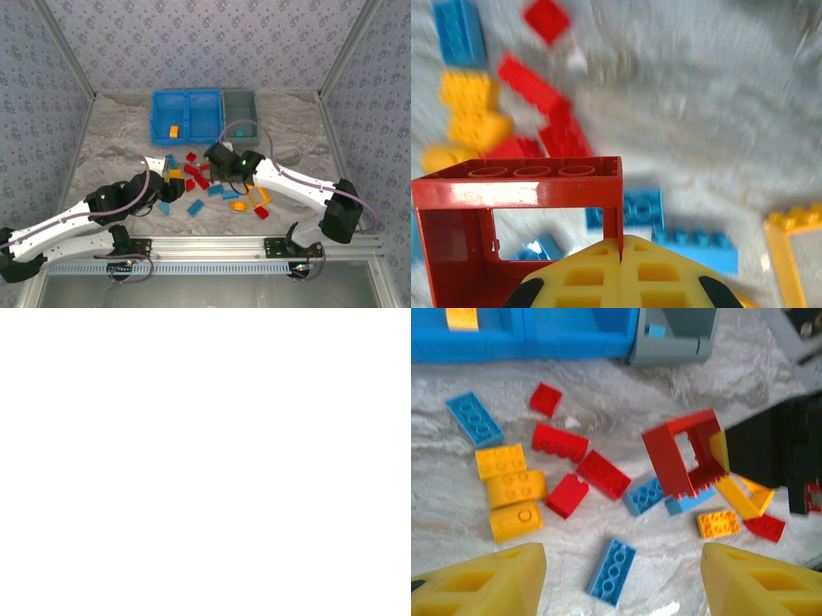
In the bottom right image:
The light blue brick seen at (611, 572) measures 1.4 inches across.
